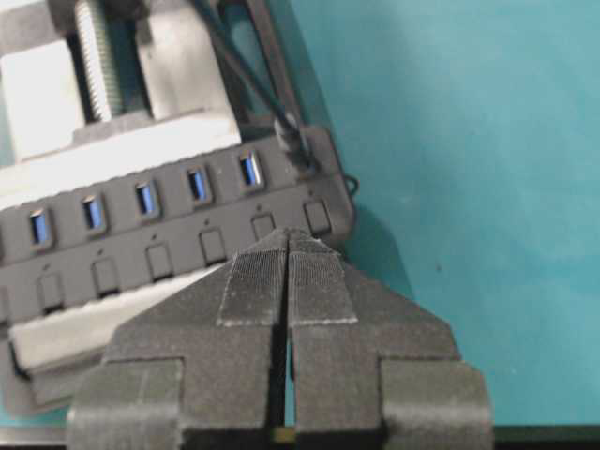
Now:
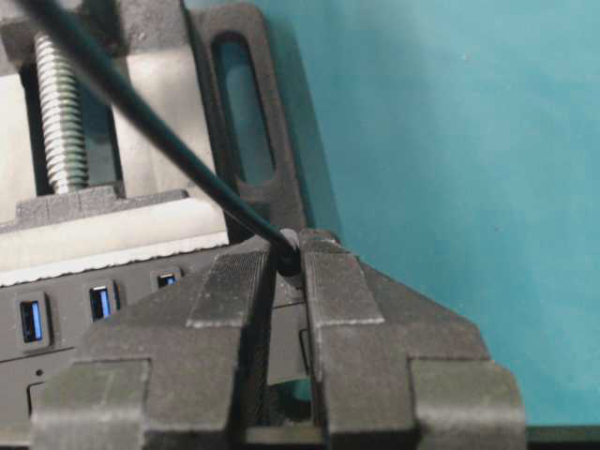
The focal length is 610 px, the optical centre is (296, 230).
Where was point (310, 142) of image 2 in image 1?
[307, 77]
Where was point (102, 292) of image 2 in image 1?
[145, 188]
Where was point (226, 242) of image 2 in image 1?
[239, 142]
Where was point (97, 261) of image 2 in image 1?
[138, 166]
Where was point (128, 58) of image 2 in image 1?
[150, 18]
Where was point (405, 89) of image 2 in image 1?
[384, 26]
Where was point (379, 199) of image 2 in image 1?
[369, 119]
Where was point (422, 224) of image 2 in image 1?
[407, 136]
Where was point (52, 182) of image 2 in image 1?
[97, 114]
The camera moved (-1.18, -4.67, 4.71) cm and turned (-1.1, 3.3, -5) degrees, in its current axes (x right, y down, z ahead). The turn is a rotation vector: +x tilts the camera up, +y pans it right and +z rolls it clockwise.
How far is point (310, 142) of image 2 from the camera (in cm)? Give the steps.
In image 1: (307, 77)
Lens distortion: small
Corrected for the turn = (307, 77) rotated by (1.1, -3.3, 5) degrees = (286, 65)
Shift in y = 65 - 142 = -77 px
Pixels from centre = 65 - 230 = -165 px
Depth = (focal length * move down - pixels from centre * move ahead) / shift = (610 * (-4.67) - (-165) * 4.71) / (-77) = (-2848.7 - (-777.15)) / (-77) = -2071.55 / (-77) = 26.9 cm
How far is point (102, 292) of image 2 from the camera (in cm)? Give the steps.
In image 1: (145, 188)
Lens distortion: small
Corrected for the turn = (145, 188) rotated by (1.1, -3.3, 5) degrees = (112, 161)
Shift in y = 161 - 292 = -131 px
Pixels from centre = 161 - 230 = -69 px
Depth = (focal length * move down - pixels from centre * move ahead) / shift = (610 * (-4.67) - (-69) * 4.71) / (-131) = (-2848.7 - (-324.99)) / (-131) = -2523.71 / (-131) = 19.3 cm
